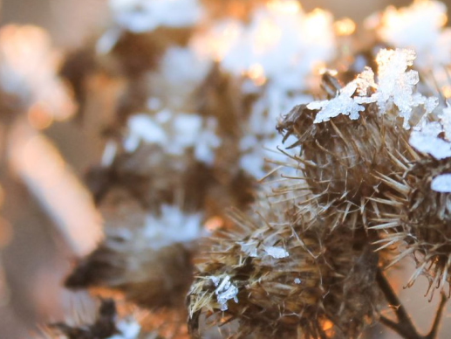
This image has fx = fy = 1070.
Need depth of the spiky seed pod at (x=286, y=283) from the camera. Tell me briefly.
It's 153 millimetres away.
